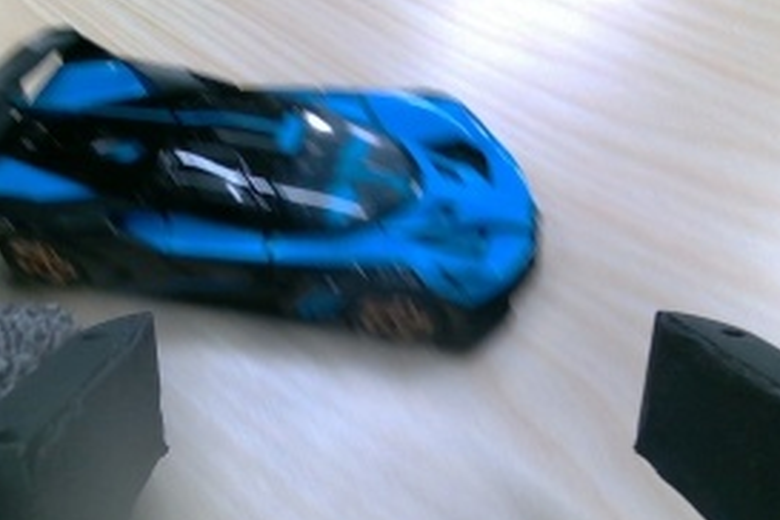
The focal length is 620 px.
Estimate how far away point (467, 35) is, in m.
0.228
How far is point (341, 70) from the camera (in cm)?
21.7
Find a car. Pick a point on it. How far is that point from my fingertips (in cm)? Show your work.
Where the fingertips would meet: at (394, 344), depth: about 11.2 cm
Car: at (321, 204), depth: about 14.7 cm
Forward = object depth - fingertip depth = 14.7 - 11.2 = 3.5 cm
Right of the fingertips: about -1.4 cm
Down from the fingertips: about -3.1 cm
Straight-line distance = sqrt(forward^2 + right^2 + down^2) = sqrt(3.5^2 + (-1.4)^2 + (-3.1)^2) = 4.9 cm
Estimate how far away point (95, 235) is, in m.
0.148
